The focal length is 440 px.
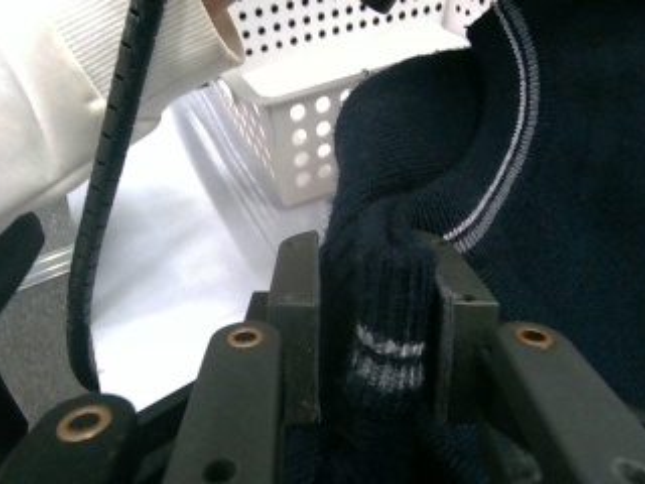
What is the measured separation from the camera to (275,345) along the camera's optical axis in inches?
2.76

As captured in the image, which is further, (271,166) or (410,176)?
(271,166)

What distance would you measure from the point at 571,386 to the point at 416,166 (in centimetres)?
8.0

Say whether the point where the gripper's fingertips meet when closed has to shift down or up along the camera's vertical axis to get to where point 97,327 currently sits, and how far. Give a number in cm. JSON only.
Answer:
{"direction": "down", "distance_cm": 3.7}

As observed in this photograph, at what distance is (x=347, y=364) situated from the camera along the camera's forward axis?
0.274ft

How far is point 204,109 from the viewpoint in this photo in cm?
36.8

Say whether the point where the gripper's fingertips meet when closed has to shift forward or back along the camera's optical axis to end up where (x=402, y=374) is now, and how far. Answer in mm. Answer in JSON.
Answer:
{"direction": "back", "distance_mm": 32}

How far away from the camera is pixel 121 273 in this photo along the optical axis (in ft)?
0.835

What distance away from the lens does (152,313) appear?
0.235 m

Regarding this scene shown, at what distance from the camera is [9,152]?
19.4cm

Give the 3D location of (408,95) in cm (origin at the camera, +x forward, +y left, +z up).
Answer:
(14.2, -2.8, 4.8)

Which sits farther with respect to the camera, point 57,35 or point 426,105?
point 57,35

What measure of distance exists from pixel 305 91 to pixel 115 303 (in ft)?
0.505

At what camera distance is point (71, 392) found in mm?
906

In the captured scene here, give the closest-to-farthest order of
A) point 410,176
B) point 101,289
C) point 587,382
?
point 587,382, point 410,176, point 101,289

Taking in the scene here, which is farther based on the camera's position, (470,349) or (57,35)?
(57,35)

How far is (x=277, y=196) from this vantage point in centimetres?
29.2

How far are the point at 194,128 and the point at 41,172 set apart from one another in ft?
0.521

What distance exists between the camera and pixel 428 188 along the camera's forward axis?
4.85 inches

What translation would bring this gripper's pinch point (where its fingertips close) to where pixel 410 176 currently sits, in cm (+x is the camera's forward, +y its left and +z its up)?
(1.3, -1.7, 2.7)

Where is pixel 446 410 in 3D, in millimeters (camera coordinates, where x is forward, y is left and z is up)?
(79, -22, -30)

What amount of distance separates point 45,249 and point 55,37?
116.6 cm

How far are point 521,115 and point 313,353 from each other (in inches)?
4.20

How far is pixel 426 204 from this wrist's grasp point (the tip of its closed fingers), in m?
0.028

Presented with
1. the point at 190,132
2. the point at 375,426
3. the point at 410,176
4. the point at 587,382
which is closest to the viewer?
the point at 587,382

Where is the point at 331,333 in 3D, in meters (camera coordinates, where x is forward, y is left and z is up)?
(0.088, -0.002, -0.019)

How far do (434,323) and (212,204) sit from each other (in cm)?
23.1
